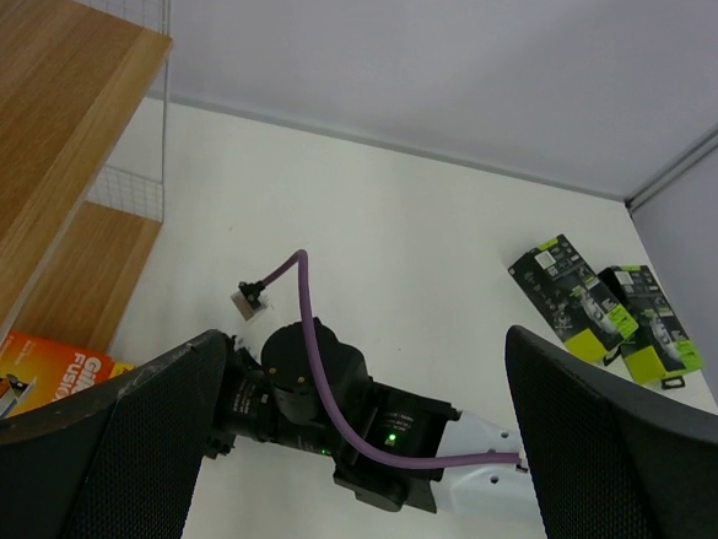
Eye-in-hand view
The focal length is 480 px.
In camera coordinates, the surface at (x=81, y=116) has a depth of 30.9 cm.
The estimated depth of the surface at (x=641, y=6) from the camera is 66.2 cm.
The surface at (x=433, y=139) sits 83.5 cm from the camera.
